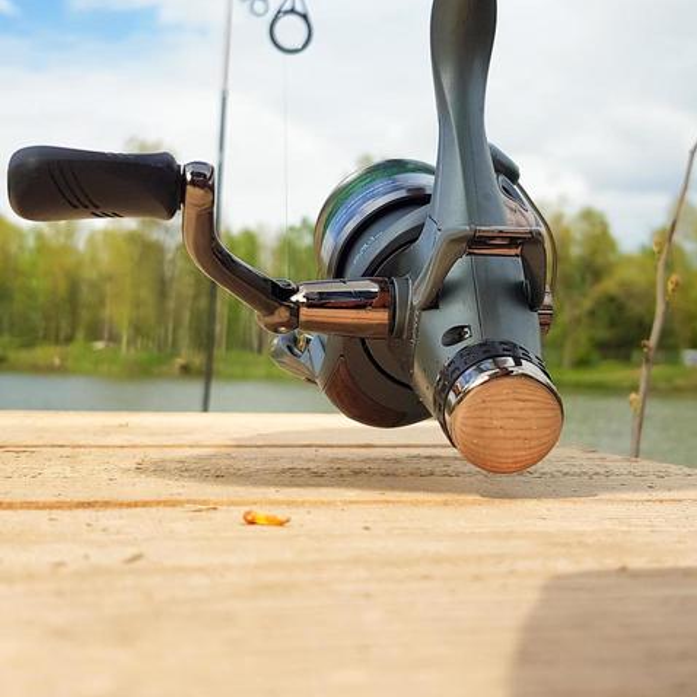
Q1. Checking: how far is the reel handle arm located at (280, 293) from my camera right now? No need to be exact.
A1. 15 in

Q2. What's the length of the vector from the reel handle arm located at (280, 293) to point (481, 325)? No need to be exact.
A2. 2 in

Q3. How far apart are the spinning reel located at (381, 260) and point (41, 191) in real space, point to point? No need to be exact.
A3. 3 in

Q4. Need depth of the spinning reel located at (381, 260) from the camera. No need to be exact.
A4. 16 in

